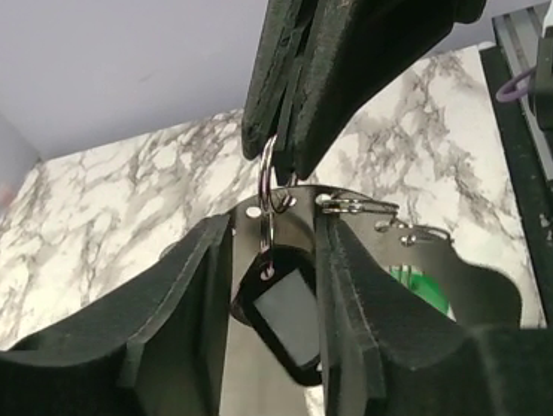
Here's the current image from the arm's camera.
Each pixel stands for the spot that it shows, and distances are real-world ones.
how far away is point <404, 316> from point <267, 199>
Approx. 6 centimetres
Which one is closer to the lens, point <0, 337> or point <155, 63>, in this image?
Point <0, 337>
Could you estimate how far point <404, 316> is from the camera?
Approx. 9 centimetres
